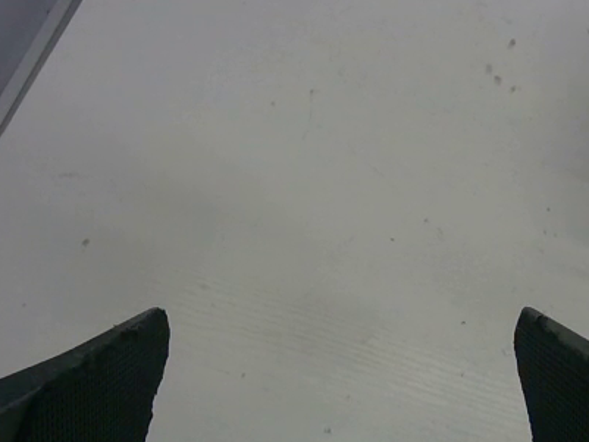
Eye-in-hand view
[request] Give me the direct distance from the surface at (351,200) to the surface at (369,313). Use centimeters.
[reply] 7.8
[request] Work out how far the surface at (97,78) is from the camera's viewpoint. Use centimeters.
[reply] 41.5
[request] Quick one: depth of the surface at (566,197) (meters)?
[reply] 0.390
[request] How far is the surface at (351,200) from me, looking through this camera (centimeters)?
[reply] 38.6
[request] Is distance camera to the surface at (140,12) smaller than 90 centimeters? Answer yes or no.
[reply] Yes.
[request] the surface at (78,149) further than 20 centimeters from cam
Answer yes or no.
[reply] Yes.
